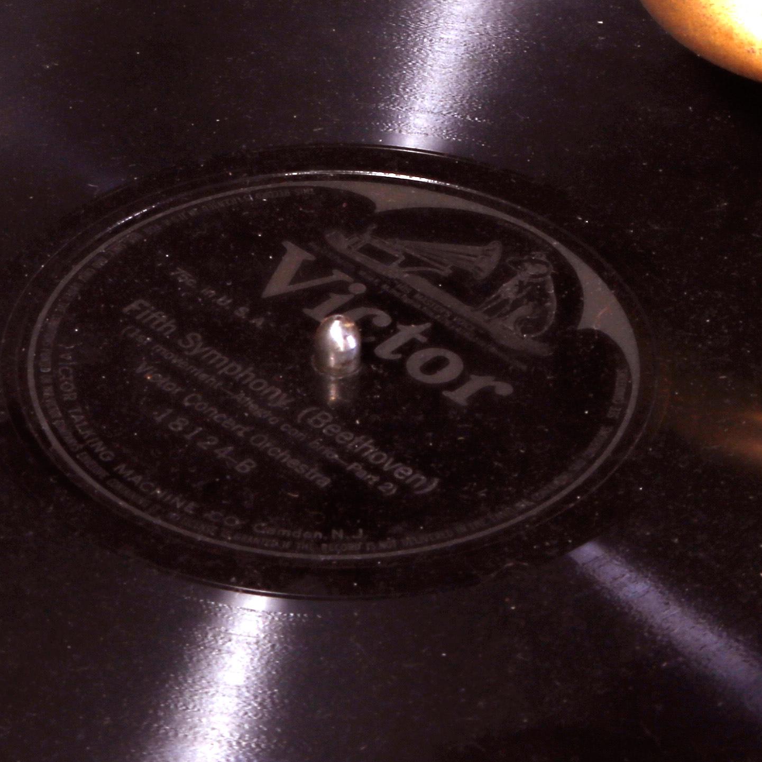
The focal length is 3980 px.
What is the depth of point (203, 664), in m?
0.576
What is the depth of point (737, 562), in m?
0.591
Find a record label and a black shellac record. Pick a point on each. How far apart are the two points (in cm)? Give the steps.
Record label: at (299, 432), depth ≈ 61.0 cm
Black shellac record: at (276, 555), depth ≈ 59.0 cm
Difference across the image ≈ 1.6 cm
Depth difference = 61.0 - 59.0 = 2.0 cm
Distance = √(difference across the image² + depth difference²) = √(1.6² + 2.0²) = 2.6 cm
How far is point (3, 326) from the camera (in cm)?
62.7
